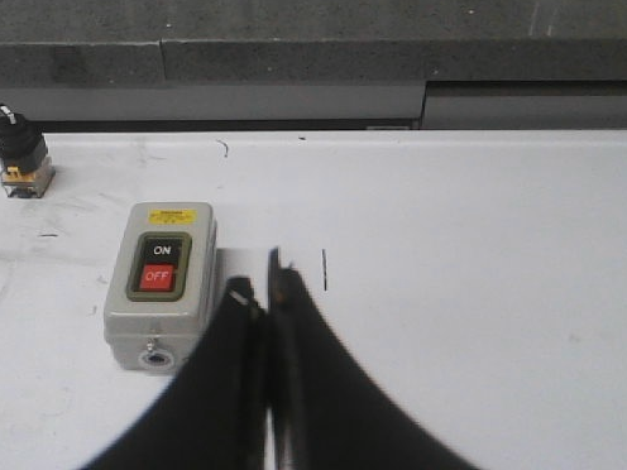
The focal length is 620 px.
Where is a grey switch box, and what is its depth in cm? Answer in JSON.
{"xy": [158, 308], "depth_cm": 34.6}
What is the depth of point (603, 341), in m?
0.38
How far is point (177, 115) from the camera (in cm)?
56.7
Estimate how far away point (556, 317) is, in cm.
39.3
